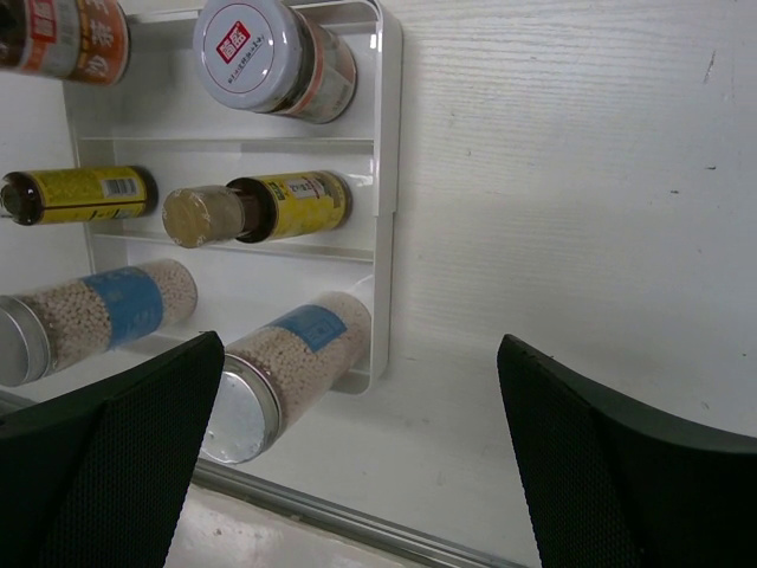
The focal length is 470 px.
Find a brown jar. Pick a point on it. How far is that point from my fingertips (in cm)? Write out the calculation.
Where the fingertips would meet: at (359, 342), depth ≈ 14.9 cm
Brown jar: at (256, 210), depth ≈ 24.4 cm
Forward = object depth - fingertip depth = 24.4 - 14.9 = 9.5 cm
Right of the fingertips ≈ -5.8 cm
Down from the fingertips ≈ -5.9 cm
Straight-line distance = √(forward² + right² + down²) = √(9.5² + (-5.8)² + (-5.9)²) = 12.6 cm
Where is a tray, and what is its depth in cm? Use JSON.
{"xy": [159, 123], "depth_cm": 38.7}
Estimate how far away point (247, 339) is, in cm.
26.6
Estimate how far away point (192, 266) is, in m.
0.411
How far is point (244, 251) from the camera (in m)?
0.389
